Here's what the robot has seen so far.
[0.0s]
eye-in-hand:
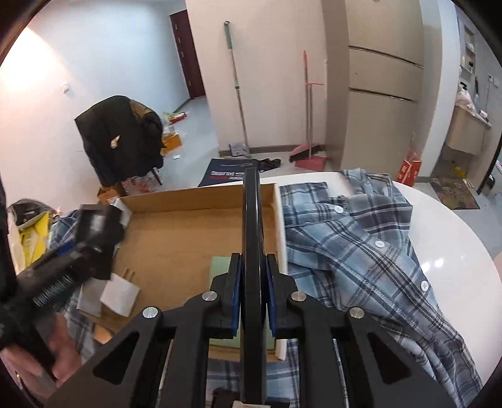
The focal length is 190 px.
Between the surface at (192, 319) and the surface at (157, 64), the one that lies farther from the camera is the surface at (157, 64).
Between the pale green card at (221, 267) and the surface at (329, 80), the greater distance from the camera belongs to the surface at (329, 80).
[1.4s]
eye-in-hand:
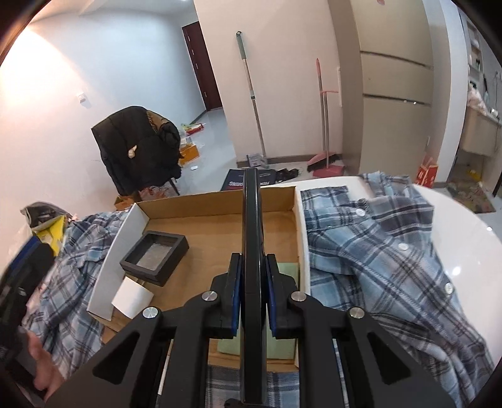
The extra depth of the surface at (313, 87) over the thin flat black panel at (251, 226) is 103 centimetres.
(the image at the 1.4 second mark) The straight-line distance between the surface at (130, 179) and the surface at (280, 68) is 138 centimetres.
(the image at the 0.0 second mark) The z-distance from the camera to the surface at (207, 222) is 24 centimetres.
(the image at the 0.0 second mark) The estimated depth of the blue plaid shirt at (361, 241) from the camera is 19 centimetres.
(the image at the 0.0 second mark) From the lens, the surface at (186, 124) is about 255 centimetres away.
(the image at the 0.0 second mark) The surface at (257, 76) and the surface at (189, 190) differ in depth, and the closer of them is the surface at (189, 190).
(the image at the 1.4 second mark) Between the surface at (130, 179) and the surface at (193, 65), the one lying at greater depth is the surface at (193, 65).
